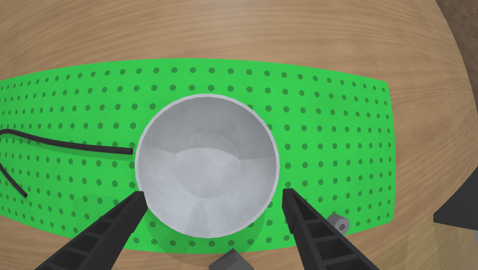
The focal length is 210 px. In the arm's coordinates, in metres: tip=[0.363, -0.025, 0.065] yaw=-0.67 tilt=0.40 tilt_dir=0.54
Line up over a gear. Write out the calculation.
Gear: pixel (338, 221)
Spot straight below the gripper: (209, 179)
Error right in the picture ≈ 0.132 m
Error up in the picture ≈ -0.057 m
Picture right, in the arm's axes = (cos(yaw), sin(yaw)) = (cos(-0.67), sin(-0.67)) = (0.784, -0.621)
Picture up, in the arm's axes = (-sin(yaw), cos(yaw)) = (0.621, 0.784)
Move = error right * picture right + error up * picture up = 0.132 * (0.784, -0.621) + (-0.057) * (0.621, 0.784) = (0.068, -0.127) m
Target = tip + move = (0.363, -0.025) + (0.068, -0.127) = (0.431, -0.152) m
Length of the move = sqrt(0.068^2 + (-0.127)^2) = 0.144 m
Already lined up (within 0.02 m)? 0.144 >= 0.02, so no
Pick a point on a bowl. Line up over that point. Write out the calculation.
Bowl: pixel (207, 165)
Spot straight below the gripper: (209, 179)
Error right in the picture ≈ -0.001 m
Error up in the picture ≈ 0.013 m
Picture right, in the arm's axes = (cos(yaw), sin(yaw)) = (cos(-0.67), sin(-0.67)) = (0.784, -0.621)
Picture up, in the arm's axes = (-sin(yaw), cos(yaw)) = (0.621, 0.784)
Move = error right * picture right + error up * picture up = -0.001 * (0.784, -0.621) + 0.013 * (0.621, 0.784) = (0.007, 0.011) m
Target = tip + move = (0.363, -0.025) + (0.007, 0.011) = (0.370, -0.014) m
Length of the move = sqrt(0.007^2 + 0.011^2) = 0.013 m
Already lined up (within 0.02 m)? 0.013 < 0.02, so yes
